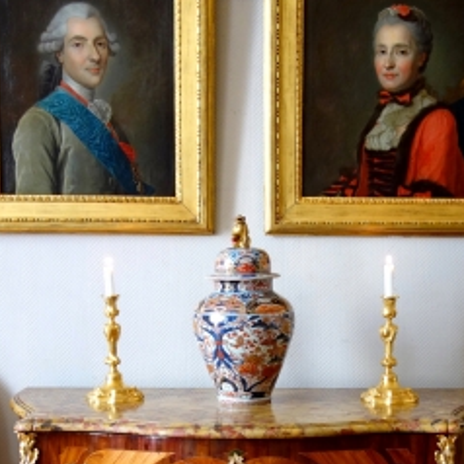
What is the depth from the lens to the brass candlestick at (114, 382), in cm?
234.0
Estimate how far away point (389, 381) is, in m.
2.33
